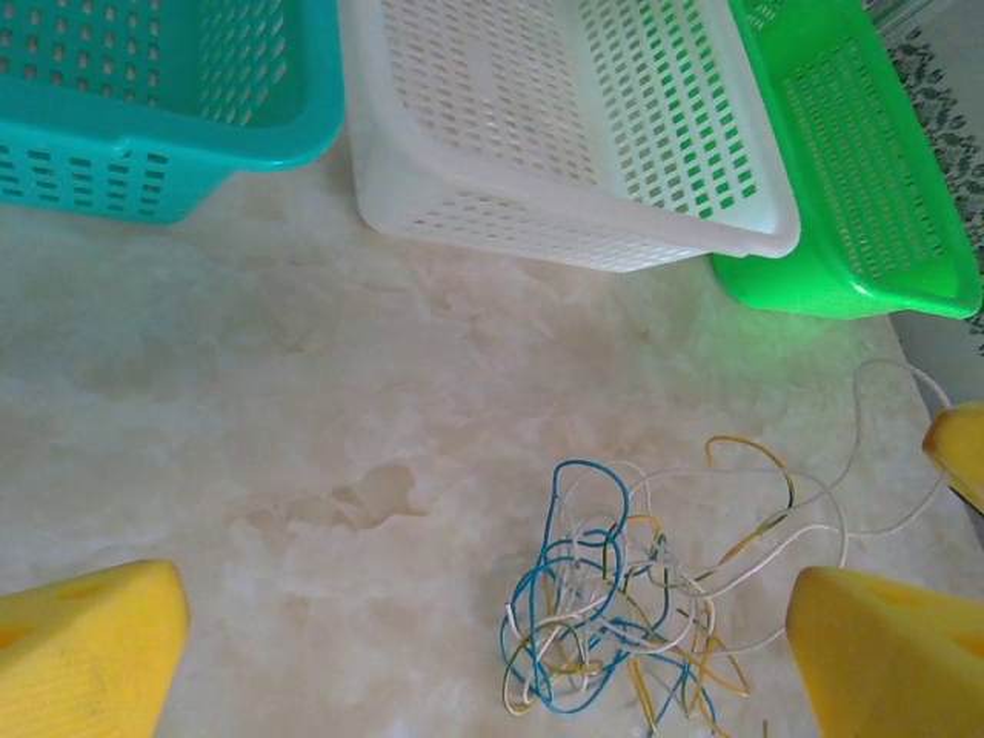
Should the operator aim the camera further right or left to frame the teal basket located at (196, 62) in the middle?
left
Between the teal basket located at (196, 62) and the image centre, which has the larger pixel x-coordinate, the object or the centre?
the centre
